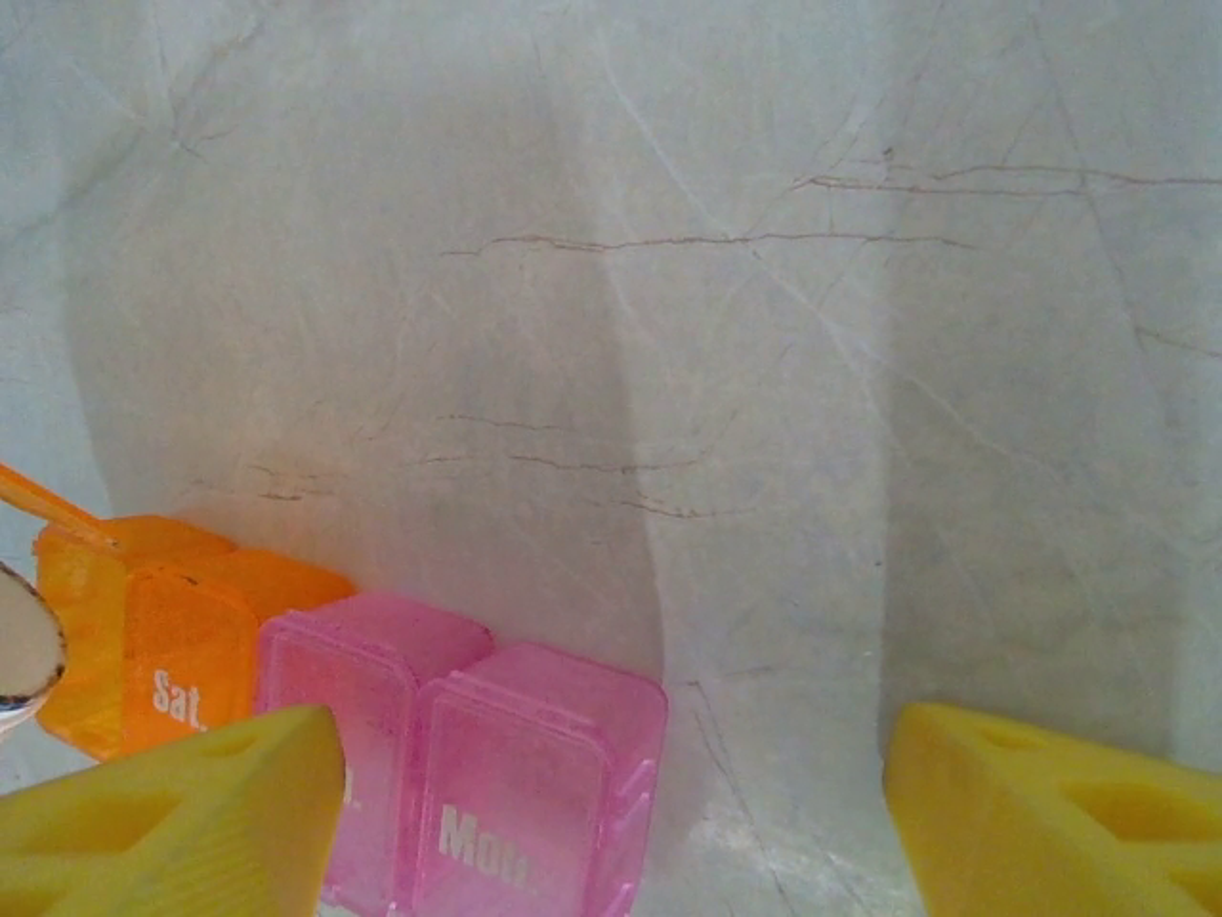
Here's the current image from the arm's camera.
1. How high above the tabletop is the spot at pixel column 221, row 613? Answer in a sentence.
It's 22 mm up.
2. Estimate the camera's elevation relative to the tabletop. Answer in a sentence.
The camera is at 97 mm.
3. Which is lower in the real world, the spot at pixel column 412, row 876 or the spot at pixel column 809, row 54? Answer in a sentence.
It's the spot at pixel column 809, row 54.
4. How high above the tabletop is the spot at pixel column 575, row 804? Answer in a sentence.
Its height is 22 mm.
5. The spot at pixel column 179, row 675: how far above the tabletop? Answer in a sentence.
Its height is 23 mm.
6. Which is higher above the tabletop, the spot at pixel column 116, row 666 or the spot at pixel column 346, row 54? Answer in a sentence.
The spot at pixel column 116, row 666 is higher.
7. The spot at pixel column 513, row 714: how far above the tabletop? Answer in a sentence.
It's 22 mm up.
